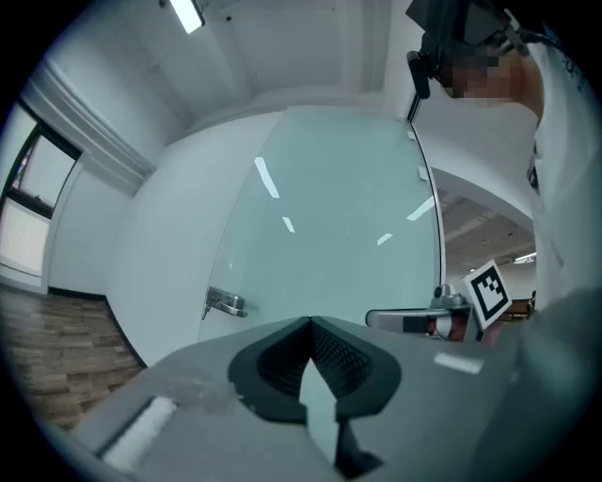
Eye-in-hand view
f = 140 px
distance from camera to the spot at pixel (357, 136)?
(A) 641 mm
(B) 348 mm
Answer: A
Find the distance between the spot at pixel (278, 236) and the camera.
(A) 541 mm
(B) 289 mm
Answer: A
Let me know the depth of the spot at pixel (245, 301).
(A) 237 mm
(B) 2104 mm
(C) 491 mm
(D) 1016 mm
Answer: C
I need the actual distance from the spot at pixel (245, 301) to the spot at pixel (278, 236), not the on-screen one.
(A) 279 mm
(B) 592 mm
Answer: A
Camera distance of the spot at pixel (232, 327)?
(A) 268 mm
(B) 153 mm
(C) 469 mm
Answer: C
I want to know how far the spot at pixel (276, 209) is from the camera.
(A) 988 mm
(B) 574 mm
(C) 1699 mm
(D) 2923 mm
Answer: B
